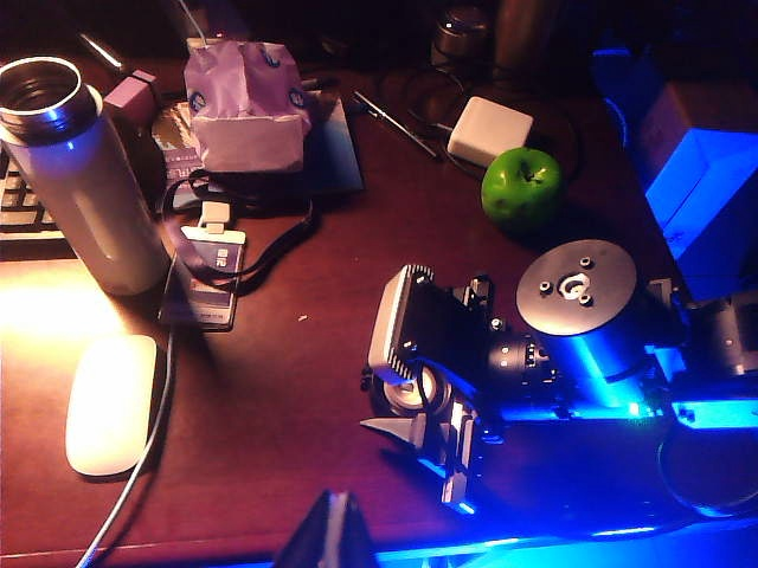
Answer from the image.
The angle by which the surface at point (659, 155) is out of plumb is 2°.
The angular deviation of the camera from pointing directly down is 33°.
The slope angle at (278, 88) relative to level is 40°.
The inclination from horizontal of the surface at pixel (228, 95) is 16°.
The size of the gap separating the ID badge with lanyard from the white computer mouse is 2.0 cm.
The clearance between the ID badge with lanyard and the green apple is 16.7 cm.
